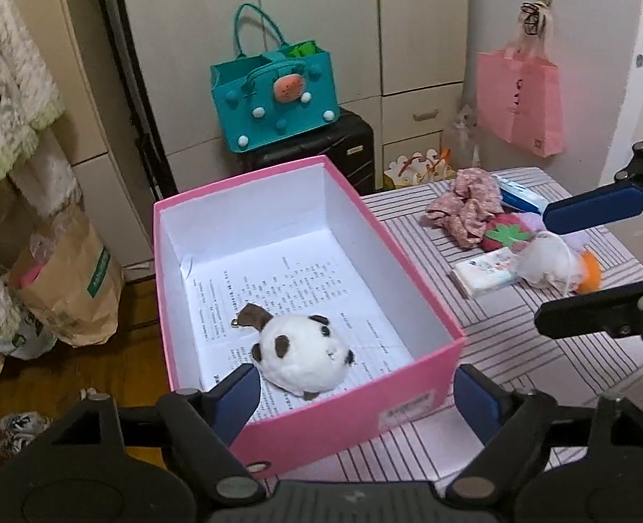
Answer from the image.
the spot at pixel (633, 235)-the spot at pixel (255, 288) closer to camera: The spot at pixel (255, 288)
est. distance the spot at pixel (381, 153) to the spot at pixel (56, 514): 1.444 metres
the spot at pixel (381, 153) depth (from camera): 1.399 metres
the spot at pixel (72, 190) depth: 1.069 metres
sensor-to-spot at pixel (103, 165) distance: 1.122 metres
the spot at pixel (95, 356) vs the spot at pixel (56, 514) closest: The spot at pixel (56, 514)
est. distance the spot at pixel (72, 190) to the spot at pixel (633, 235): 1.840 metres
